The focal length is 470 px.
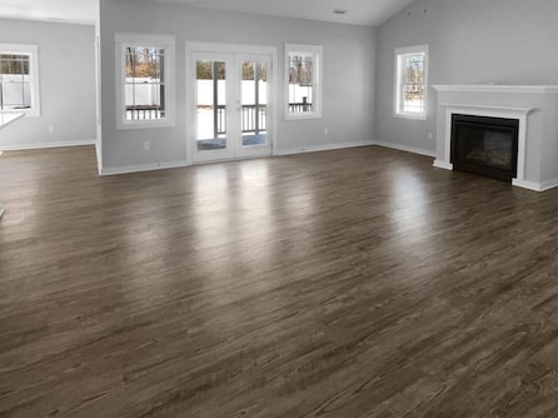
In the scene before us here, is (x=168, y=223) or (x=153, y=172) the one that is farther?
(x=153, y=172)

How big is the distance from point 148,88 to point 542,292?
6597 millimetres

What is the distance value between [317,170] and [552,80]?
3707 mm

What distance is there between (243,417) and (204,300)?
119 centimetres

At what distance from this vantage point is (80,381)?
2424 millimetres

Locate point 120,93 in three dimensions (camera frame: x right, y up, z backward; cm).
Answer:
(-245, 182, -753)

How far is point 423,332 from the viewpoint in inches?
107

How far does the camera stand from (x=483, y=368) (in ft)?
7.74

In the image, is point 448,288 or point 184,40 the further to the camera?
point 184,40

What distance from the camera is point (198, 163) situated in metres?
8.40

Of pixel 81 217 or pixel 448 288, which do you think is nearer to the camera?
pixel 448 288

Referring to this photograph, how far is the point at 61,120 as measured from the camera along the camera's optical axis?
1048 centimetres

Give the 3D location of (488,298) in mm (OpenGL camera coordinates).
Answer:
(1400, -596, -3080)

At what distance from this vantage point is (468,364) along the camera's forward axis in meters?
2.40

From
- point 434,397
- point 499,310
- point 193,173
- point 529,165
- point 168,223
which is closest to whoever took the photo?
point 434,397

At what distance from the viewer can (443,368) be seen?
93.7 inches

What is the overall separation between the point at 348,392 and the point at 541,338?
1214 mm

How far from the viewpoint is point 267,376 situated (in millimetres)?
2387

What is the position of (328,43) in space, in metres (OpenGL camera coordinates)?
(1.00, 3.36, -9.30)

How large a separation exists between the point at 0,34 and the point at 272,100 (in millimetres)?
5506

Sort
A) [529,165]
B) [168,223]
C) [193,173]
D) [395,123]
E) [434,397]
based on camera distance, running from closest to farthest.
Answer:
[434,397]
[168,223]
[529,165]
[193,173]
[395,123]

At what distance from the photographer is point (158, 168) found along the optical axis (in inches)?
315

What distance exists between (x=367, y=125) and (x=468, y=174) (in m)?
3.64
